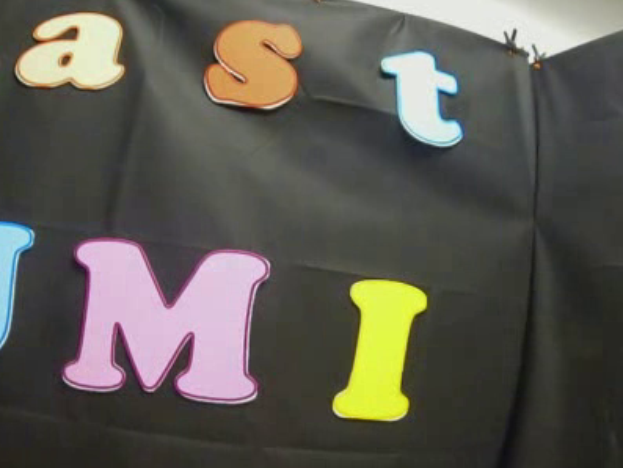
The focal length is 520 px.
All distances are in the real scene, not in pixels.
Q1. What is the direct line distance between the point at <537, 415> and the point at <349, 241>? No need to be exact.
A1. 611 millimeters

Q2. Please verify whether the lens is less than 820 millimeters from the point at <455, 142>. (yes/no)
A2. no

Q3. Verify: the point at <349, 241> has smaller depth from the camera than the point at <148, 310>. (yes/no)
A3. no

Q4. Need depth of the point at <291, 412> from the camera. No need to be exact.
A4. 914 millimeters

